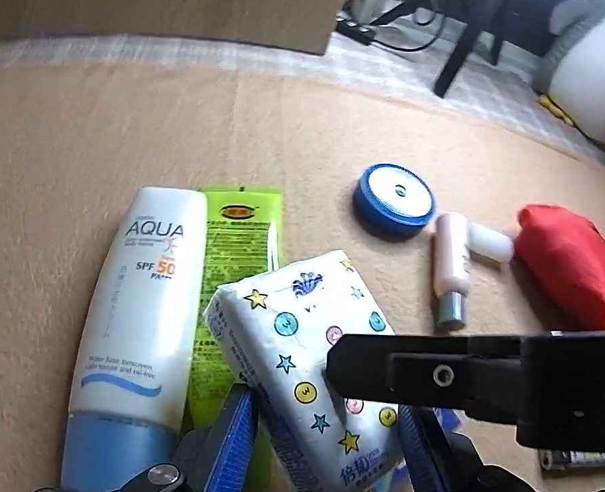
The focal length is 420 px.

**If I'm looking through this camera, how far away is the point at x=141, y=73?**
About 27.5 centimeters.

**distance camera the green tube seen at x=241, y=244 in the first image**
About 19.9 centimeters.

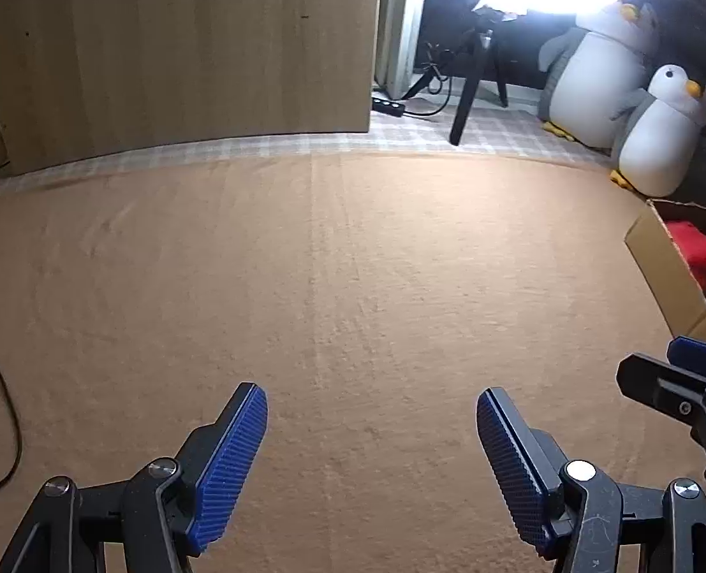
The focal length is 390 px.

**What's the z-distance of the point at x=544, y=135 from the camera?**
About 53.0 centimeters.

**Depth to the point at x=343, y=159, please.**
About 43.8 centimeters.

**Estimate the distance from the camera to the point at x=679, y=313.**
About 30.1 centimeters.

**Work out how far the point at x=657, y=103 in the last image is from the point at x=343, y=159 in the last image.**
About 43.1 centimeters.

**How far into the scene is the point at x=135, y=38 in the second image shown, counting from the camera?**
About 35.1 centimeters.

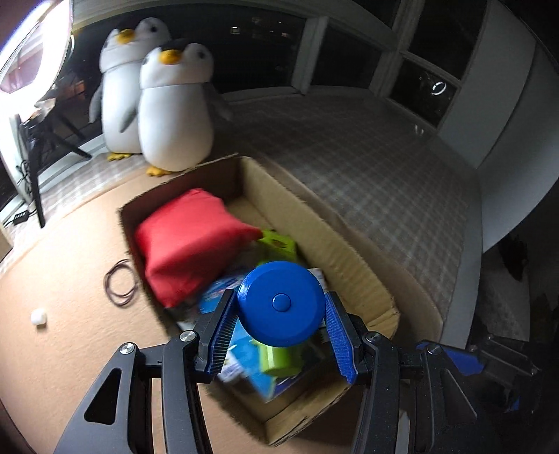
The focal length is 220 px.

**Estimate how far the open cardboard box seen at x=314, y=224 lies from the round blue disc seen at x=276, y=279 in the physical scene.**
About 11.9 centimeters.

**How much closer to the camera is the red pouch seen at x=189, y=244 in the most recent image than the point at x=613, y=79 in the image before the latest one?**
25.4 centimeters.

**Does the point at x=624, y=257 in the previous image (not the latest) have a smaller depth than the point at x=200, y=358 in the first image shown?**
No.

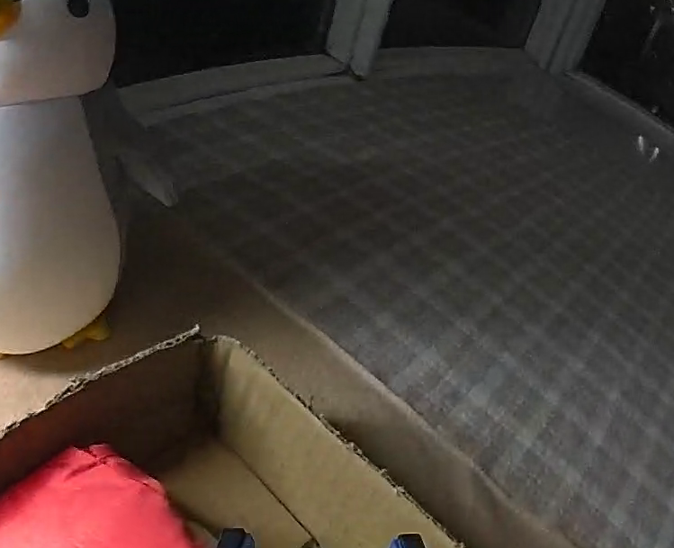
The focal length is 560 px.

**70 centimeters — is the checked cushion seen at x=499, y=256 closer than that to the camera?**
Yes.

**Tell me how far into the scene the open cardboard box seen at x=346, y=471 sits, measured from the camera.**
About 20.7 centimeters.

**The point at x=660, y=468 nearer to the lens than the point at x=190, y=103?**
Yes.

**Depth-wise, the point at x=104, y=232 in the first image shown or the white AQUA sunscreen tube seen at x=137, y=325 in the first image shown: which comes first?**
The white AQUA sunscreen tube seen at x=137, y=325 in the first image shown.

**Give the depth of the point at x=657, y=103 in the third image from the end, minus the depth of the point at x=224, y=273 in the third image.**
18.2 centimeters.

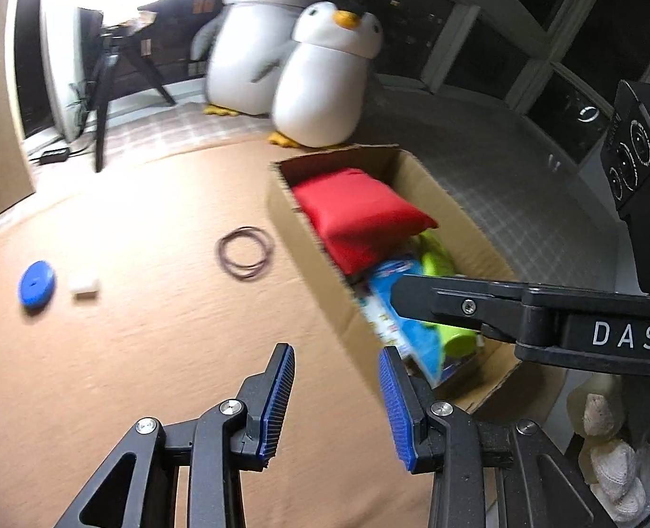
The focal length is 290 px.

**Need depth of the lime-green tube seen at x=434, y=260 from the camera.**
About 24.6 centimeters.

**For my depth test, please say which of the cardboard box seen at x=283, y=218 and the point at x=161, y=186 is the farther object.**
The point at x=161, y=186.

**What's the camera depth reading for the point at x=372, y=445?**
About 19.3 centimeters.

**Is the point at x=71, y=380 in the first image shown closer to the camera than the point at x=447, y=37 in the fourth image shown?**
Yes.

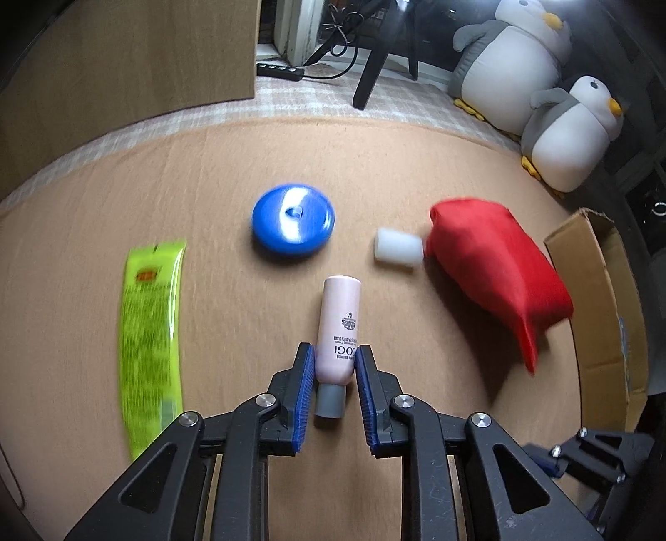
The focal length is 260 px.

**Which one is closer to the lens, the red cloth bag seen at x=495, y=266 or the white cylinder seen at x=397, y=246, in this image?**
The red cloth bag.

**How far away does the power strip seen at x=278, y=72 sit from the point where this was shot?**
About 23.3 centimeters.

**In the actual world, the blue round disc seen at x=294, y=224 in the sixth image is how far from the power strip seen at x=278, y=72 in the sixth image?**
About 24.7 centimeters.

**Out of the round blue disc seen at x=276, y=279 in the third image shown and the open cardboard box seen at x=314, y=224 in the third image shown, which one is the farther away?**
The open cardboard box.

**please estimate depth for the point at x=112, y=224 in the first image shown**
About 20.1 centimeters.

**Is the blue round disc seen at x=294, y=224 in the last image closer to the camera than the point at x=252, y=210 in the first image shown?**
Yes.

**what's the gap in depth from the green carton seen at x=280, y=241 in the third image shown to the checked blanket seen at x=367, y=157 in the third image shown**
About 22.7 centimeters.

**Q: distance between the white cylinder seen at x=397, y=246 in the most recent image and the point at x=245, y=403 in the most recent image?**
About 12.2 centimeters.

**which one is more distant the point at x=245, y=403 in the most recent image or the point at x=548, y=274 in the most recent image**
The point at x=548, y=274 in the most recent image.

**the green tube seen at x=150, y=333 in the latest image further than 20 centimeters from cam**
No.

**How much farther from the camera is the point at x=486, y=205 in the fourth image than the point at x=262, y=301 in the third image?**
43.1 centimeters.

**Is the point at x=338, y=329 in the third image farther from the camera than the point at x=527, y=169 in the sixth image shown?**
No.

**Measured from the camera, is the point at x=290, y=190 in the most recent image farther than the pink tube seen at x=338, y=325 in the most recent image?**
Yes.

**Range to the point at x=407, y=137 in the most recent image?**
About 22.1 centimeters.

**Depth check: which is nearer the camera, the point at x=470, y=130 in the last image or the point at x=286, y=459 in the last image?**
The point at x=286, y=459 in the last image.

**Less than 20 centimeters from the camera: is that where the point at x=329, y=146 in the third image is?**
No.

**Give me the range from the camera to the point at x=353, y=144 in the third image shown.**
About 47.8 centimeters.

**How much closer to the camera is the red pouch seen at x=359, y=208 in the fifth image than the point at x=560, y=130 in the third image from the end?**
60.0 centimeters.

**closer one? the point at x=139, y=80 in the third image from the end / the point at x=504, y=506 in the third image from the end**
The point at x=504, y=506 in the third image from the end.

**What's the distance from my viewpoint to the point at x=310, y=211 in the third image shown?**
About 21.9 centimeters.

